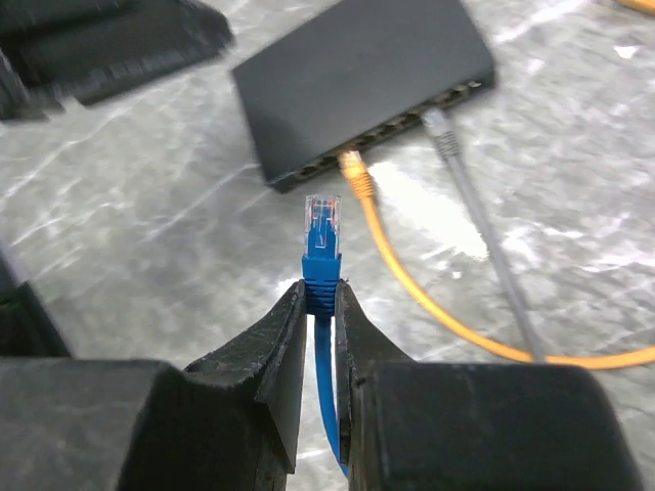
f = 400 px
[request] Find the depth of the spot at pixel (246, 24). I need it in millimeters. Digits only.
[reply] 333
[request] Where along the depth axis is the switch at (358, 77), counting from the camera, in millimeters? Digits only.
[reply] 256
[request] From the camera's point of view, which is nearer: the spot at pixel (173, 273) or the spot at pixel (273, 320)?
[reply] spot at pixel (273, 320)
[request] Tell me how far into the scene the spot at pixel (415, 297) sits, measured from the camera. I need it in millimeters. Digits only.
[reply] 240
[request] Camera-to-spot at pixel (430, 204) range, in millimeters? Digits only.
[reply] 251
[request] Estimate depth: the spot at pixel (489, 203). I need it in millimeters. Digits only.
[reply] 239
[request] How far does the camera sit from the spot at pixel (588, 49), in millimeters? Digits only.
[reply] 234
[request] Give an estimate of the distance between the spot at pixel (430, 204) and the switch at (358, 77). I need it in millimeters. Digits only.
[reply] 93
